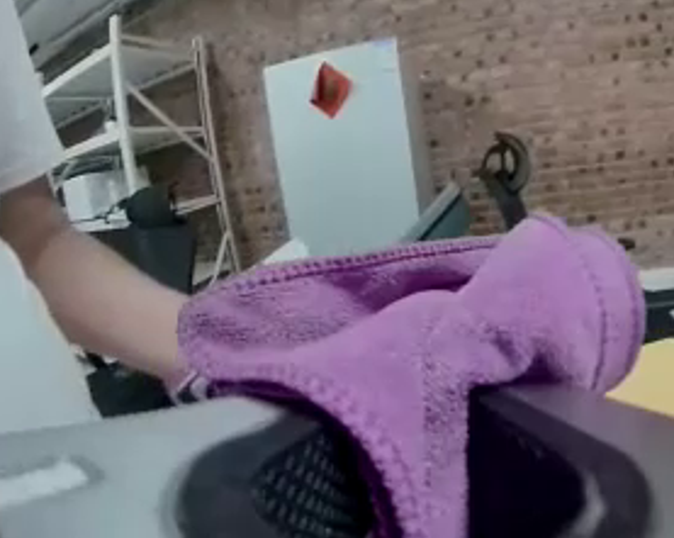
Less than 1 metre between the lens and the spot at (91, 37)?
no
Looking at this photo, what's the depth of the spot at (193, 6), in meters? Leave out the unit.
1.90
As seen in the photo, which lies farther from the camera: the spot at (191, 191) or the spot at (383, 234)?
spot at (191, 191)
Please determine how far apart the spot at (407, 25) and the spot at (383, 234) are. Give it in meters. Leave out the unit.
1.05
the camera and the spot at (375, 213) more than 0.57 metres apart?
yes
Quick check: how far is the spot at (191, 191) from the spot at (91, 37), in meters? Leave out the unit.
1.58
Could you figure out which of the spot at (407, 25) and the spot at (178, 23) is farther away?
spot at (178, 23)
